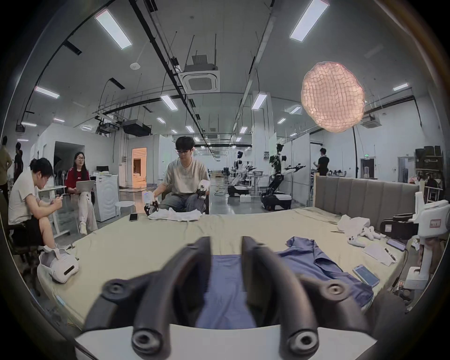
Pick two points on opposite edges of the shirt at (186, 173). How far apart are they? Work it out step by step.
True size ≈ 46.0 cm
Opposite edges: (172, 186), (200, 161)
Size in the image = √((200 − 172)² + (186 − 161)²) = 38 px
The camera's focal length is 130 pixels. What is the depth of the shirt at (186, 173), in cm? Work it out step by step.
Distance = focal length × true size / size in the image = 130 × 46.0 / 38 = 157.4 cm
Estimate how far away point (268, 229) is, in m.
0.854
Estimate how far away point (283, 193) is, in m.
3.060
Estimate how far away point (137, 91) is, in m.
4.569
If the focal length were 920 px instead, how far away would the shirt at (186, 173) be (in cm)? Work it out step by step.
Distance = focal length × true size / size in the image = 920 × 46.0 / 38 = 1113.7 cm
